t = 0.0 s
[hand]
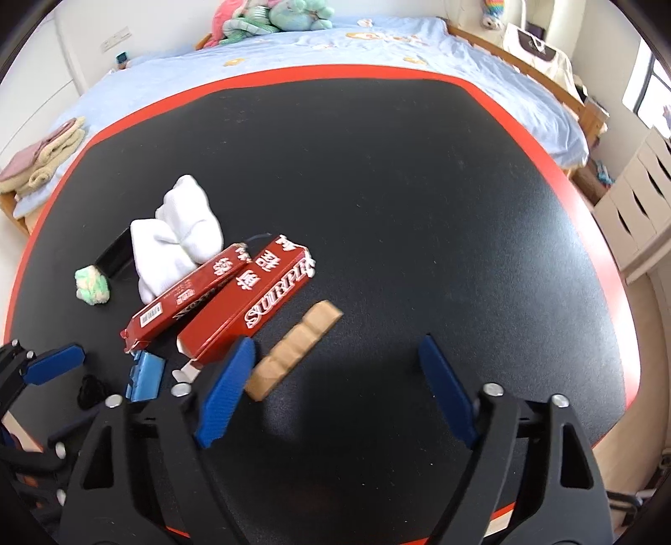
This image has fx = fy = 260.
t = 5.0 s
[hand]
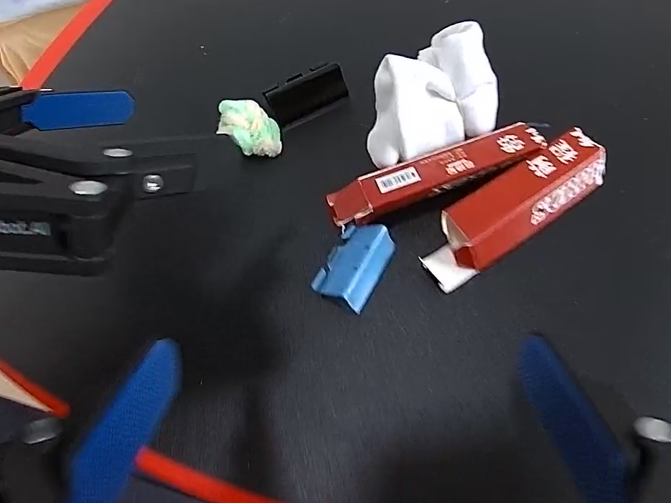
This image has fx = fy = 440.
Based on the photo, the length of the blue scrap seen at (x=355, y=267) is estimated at 0.033 metres.
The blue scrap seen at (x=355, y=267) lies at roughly 0.160 metres from the camera.
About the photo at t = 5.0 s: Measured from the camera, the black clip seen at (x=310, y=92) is 0.215 metres away.
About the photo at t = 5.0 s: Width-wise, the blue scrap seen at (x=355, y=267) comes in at 0.022 metres.
